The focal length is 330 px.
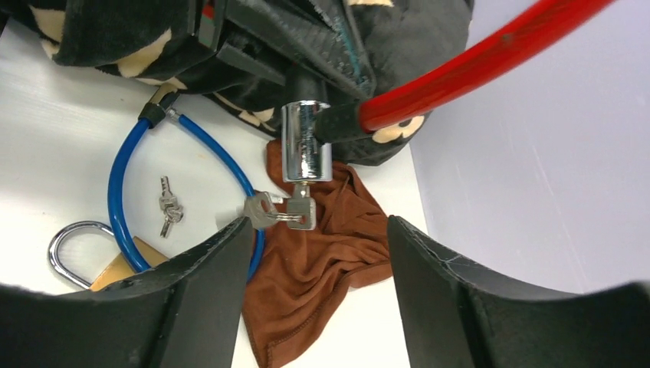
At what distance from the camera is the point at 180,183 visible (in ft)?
1.259

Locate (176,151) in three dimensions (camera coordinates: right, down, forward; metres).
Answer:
(-0.175, -0.040, 0.395)

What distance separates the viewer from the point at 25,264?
0.271 metres

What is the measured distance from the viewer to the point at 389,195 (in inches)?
26.03

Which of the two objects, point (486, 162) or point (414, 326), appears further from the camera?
point (486, 162)

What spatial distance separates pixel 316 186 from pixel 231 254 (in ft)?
1.271

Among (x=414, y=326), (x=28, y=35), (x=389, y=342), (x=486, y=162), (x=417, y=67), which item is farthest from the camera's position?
(x=486, y=162)

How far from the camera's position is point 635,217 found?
1.611 ft

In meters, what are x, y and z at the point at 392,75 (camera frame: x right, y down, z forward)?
(0.093, -0.148, 0.445)

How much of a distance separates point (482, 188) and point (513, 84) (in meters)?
0.218

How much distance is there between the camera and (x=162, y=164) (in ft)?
1.237

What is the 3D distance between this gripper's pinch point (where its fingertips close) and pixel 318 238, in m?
0.333

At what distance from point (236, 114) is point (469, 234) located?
19.95 inches

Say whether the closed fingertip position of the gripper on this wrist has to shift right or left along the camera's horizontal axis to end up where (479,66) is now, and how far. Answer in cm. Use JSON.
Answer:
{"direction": "right", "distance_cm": 5.2}

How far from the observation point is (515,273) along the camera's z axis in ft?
1.949

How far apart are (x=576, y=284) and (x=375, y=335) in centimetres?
33.3

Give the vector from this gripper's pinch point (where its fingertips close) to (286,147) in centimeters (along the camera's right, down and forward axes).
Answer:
(-1.7, -3.6, 1.7)

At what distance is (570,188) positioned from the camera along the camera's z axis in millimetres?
558

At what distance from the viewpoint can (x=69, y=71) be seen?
0.348 meters

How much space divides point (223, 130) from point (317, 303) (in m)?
0.264

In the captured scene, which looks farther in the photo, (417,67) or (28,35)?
(417,67)

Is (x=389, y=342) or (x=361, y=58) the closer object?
(x=361, y=58)

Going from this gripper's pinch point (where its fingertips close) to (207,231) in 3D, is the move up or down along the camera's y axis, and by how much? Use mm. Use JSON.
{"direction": "down", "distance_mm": 38}

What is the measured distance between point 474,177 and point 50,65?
2.297ft

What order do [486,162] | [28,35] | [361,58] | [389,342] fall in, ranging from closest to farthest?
[361,58]
[28,35]
[389,342]
[486,162]

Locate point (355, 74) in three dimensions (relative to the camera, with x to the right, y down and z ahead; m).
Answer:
(0.017, -0.057, 0.172)

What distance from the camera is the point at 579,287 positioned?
0.522 metres
